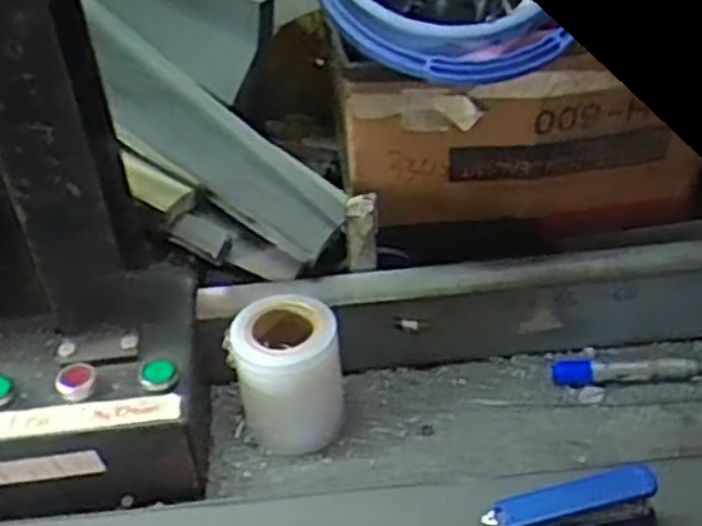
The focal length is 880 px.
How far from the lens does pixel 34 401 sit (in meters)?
0.655

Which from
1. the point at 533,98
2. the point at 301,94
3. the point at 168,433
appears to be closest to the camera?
the point at 168,433

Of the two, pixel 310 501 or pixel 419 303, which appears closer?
pixel 310 501

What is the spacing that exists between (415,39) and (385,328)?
242mm

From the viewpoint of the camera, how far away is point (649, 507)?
60.3 centimetres

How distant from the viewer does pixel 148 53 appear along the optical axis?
827 millimetres

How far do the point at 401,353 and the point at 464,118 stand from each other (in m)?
0.208

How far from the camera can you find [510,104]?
28.34 inches

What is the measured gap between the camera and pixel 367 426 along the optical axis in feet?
2.389

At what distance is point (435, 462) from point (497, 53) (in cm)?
31.5

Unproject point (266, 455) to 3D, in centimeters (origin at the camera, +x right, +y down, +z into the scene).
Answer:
(-6.9, 15.6, 71.1)

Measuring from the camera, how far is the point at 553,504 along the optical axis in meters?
0.582

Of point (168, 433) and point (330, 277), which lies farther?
point (330, 277)

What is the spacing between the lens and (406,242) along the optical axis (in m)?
0.800

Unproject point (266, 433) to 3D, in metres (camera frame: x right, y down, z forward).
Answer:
(-0.069, 0.140, 0.721)

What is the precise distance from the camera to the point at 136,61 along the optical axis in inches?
32.40

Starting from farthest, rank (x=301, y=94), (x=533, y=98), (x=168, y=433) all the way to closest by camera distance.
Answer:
1. (x=301, y=94)
2. (x=533, y=98)
3. (x=168, y=433)

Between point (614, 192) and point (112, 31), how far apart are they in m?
0.494

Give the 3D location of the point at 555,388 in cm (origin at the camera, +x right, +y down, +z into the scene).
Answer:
(17.3, 10.6, 74.5)

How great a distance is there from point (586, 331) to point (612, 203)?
0.413 ft

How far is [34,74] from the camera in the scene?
558 millimetres

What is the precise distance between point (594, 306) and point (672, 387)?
0.092 metres

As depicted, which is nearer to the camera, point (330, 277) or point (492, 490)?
point (492, 490)
